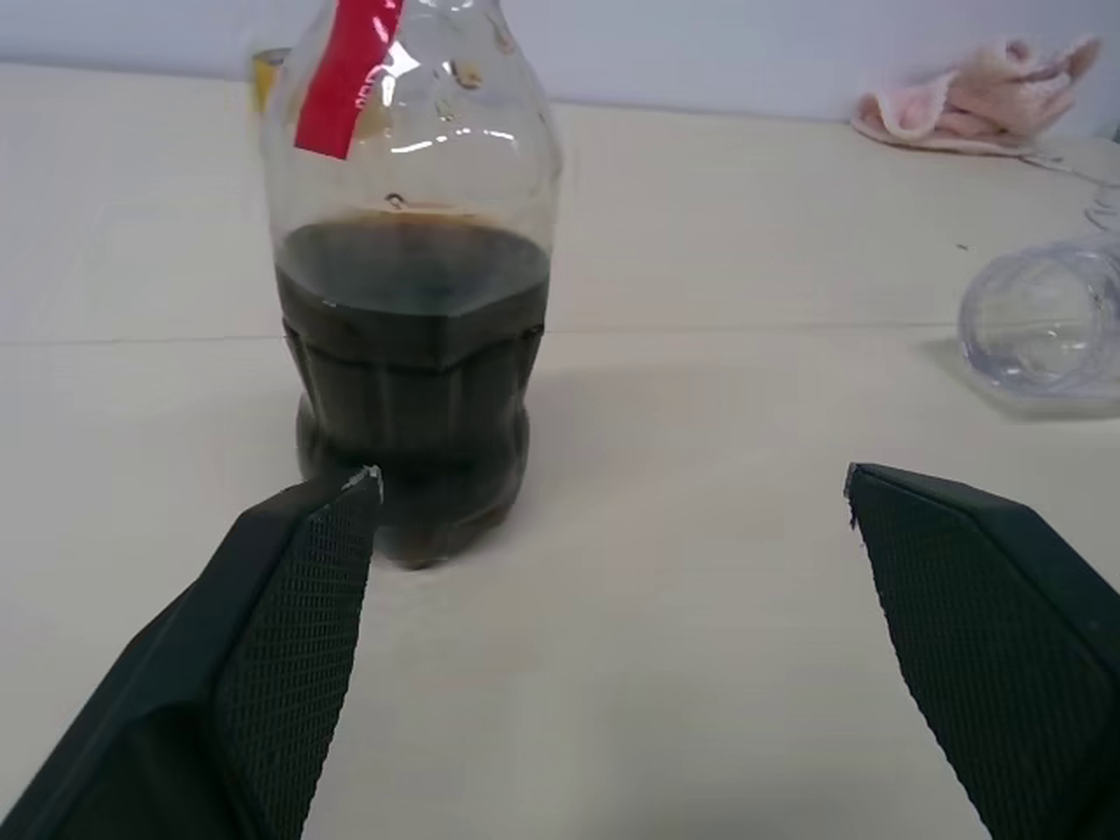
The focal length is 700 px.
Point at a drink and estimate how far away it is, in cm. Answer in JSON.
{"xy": [413, 314], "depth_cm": 14.0}
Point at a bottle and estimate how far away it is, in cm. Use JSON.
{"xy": [413, 165], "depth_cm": 13.1}
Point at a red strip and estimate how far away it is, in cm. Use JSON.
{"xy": [363, 30], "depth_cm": 11.9}
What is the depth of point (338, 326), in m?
0.141
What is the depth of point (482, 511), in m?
0.181
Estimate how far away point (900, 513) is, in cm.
9.0
